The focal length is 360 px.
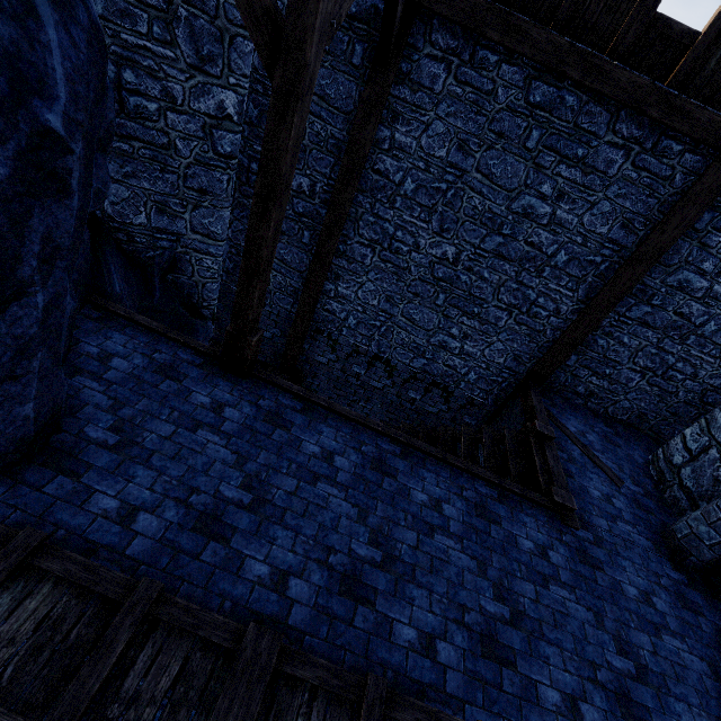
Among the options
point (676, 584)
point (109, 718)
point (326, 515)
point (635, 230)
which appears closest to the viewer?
point (109, 718)

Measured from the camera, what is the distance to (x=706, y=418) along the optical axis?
257 inches

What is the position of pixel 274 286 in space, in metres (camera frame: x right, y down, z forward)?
(-1.93, -1.65, 8.06)

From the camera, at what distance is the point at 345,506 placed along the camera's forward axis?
4.09 meters

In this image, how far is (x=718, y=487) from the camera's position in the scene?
5723 millimetres

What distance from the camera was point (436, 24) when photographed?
5.15 m

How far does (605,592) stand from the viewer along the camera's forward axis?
4.49 m

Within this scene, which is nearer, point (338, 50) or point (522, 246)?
point (338, 50)

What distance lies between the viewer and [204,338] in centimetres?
714

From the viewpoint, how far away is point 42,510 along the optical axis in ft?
10.0

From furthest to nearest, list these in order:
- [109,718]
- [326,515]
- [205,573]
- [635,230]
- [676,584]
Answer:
1. [635,230]
2. [676,584]
3. [326,515]
4. [205,573]
5. [109,718]

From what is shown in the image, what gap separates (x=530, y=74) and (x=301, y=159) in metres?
3.79

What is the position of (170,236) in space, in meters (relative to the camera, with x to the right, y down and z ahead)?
(-3.19, -2.09, 6.06)

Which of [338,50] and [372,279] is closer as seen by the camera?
[338,50]

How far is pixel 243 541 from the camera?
344cm

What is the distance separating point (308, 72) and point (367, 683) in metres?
4.98

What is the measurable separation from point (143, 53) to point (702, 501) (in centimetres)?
1039

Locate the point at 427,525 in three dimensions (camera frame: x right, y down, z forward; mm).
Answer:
(797, 1962, 4285)

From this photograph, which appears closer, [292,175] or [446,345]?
[292,175]

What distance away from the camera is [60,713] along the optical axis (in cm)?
225

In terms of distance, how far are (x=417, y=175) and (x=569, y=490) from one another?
18.9ft

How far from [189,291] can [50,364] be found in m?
3.87

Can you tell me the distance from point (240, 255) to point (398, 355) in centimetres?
413
